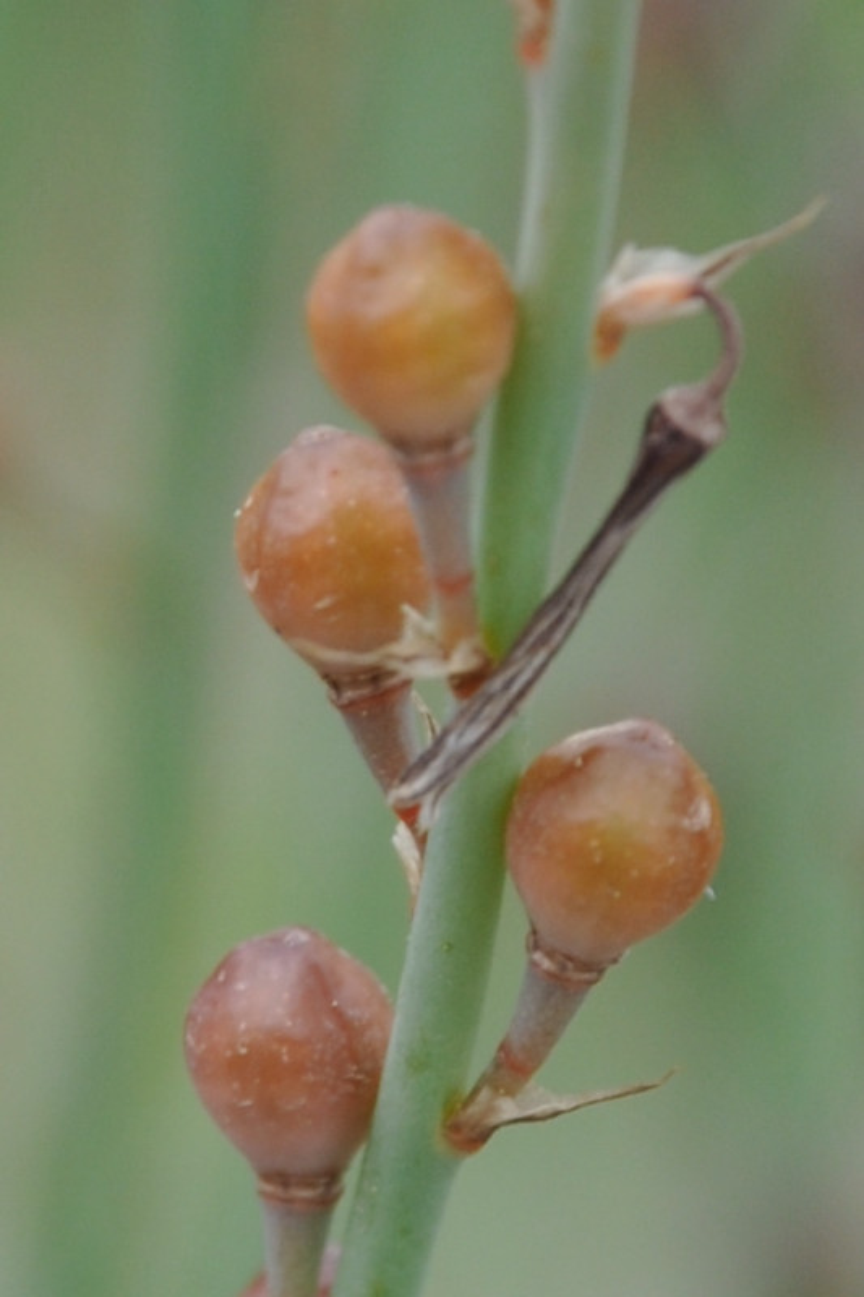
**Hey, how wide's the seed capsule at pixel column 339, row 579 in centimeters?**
0.5 cm.

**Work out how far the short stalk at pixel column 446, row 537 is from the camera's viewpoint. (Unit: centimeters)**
8.1 cm.

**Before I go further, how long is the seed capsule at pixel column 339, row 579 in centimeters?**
1.3 cm.

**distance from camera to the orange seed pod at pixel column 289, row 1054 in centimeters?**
9.2 cm.

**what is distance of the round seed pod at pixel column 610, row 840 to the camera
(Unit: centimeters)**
8.5 cm.

